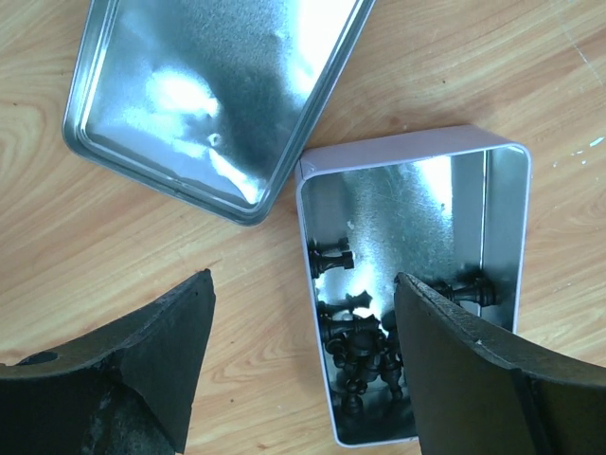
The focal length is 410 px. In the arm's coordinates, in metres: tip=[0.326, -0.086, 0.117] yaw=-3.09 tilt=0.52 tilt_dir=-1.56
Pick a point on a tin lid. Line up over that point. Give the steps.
Tin lid: at (206, 75)
Spot straight below the gripper: (299, 196)
Gap right in the picture ≈ -0.050 m
Gap up in the picture ≈ 0.068 m
Picture right, in the arm's axes = (cos(yaw), sin(yaw)) = (cos(-3.09), sin(-3.09)) = (-0.999, -0.052)
Picture up, in the arm's axes = (-sin(yaw), cos(yaw)) = (0.052, -0.999)
Move = gap right × picture right + gap up × picture up = -0.050 × (-0.999, -0.052) + 0.068 × (0.052, -0.999) = (0.053, -0.065) m
Goal = tip + move = (0.326, -0.086) + (0.053, -0.065) = (0.379, -0.151) m
Distance to move = √(0.053² + (-0.065)²) = 0.084 m
Lined up to begin with (within 0.02 m)? 0.084 ≥ 0.02, so no
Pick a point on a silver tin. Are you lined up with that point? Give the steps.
Silver tin: at (418, 193)
Spot straight below the gripper: (299, 196)
Gap right in the picture ≈ 0.072 m
Gap up in the picture ≈ 0.002 m
Picture right, in the arm's axes = (cos(yaw), sin(yaw)) = (cos(-3.09), sin(-3.09)) = (-0.999, -0.052)
Picture up, in the arm's axes = (-sin(yaw), cos(yaw)) = (0.052, -0.999)
Move = gap right × picture right + gap up × picture up = 0.072 × (-0.999, -0.052) + 0.002 × (0.052, -0.999) = (-0.072, -0.006) m
Goal = tip + move = (0.326, -0.086) + (-0.072, -0.006) = (0.254, -0.092) m
Distance to move = √((-0.072)² + (-0.006)²) = 0.072 m
Lined up (within 0.02 m)? 0.072 ≥ 0.02, so no
